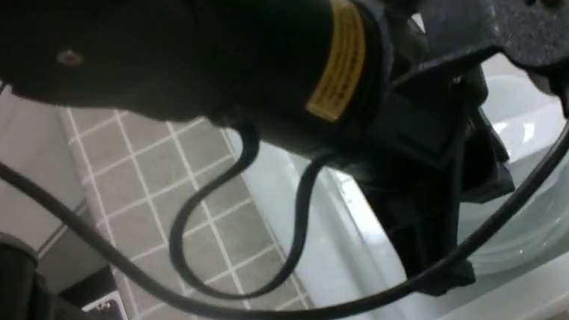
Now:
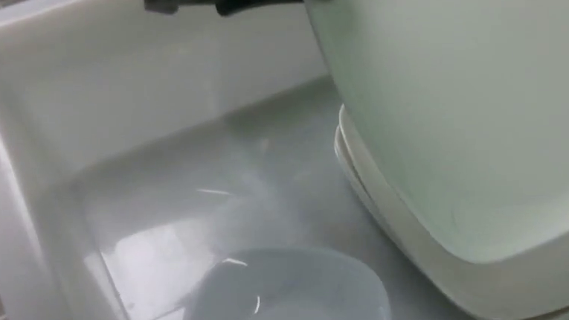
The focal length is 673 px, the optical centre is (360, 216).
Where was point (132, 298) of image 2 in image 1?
hidden
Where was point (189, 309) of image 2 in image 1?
hidden
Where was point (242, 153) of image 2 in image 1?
out of view
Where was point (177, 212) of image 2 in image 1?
hidden
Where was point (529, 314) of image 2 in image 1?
out of view
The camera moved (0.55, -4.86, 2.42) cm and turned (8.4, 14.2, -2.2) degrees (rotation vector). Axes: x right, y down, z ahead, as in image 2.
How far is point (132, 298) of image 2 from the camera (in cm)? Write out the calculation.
Same point in image 1: hidden, so can't triangulate
Depth by eye ≈ 49.7 cm
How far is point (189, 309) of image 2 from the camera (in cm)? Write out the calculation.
Same point in image 1: hidden, so can't triangulate
Depth by eye ≈ 42.5 cm
